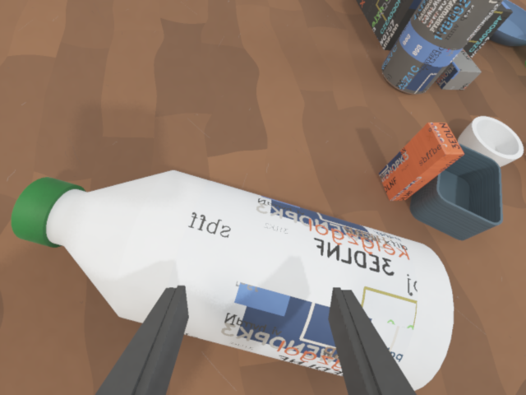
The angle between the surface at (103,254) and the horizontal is 47 degrees.
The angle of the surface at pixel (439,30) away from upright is 0 degrees.
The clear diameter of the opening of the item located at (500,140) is 4.0 cm.
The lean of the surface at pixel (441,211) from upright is 0 degrees.
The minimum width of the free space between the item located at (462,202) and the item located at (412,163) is 0.5 cm.
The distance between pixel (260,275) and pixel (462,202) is 20.6 cm.
